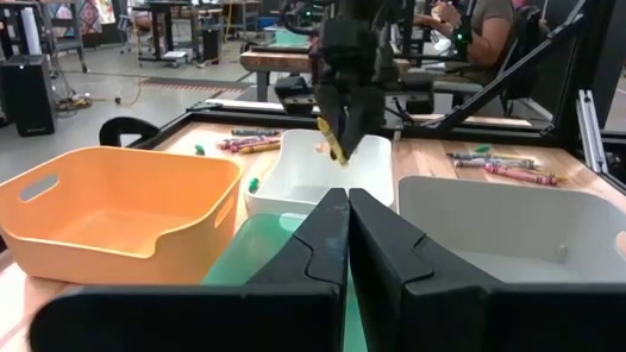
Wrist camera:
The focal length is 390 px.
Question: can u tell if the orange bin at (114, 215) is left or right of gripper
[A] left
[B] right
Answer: A

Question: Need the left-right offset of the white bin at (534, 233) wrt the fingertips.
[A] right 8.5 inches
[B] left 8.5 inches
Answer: A

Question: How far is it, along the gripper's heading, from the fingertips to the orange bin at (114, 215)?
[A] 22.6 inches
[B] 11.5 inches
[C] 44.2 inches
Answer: B

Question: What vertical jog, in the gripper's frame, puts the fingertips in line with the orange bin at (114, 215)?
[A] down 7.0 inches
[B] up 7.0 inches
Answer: A

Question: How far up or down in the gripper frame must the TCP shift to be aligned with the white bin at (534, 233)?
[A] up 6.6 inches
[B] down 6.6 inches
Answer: B

